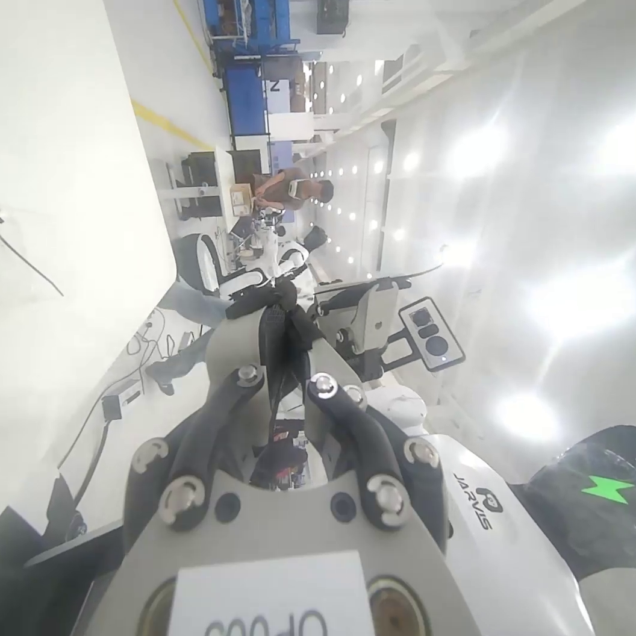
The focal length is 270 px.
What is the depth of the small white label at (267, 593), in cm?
4.8
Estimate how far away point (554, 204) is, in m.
3.253
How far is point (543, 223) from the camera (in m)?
3.352
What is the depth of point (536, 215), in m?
3.415
